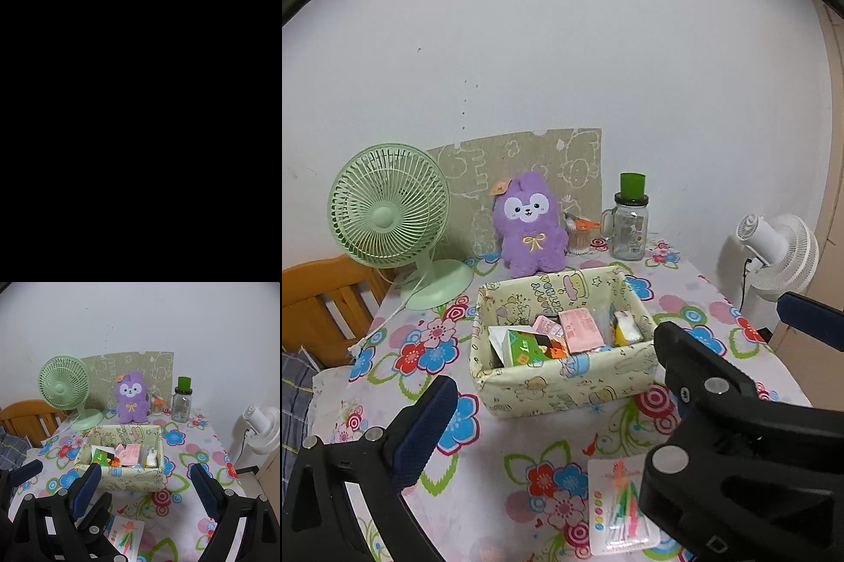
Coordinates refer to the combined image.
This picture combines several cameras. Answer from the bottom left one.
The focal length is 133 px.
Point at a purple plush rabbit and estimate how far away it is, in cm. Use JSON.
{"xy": [132, 400], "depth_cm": 52.9}
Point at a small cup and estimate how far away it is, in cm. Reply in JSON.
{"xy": [157, 406], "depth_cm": 58.4}
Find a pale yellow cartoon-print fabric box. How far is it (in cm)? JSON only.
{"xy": [129, 479], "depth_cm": 26.8}
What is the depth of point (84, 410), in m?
0.561
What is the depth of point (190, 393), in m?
0.485
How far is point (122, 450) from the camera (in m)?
0.363
